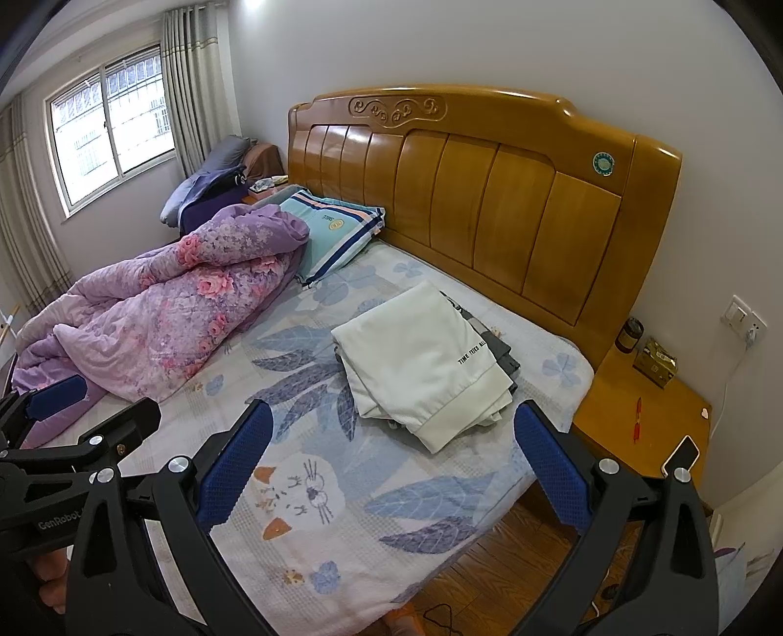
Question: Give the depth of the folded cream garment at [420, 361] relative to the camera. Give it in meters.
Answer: About 0.621 meters.

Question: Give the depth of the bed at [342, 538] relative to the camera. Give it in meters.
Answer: About 0.442 meters.

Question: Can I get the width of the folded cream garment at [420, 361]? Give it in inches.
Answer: My estimate is 12.2 inches.

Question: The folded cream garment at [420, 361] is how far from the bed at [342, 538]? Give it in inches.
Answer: Close to 15.4 inches.

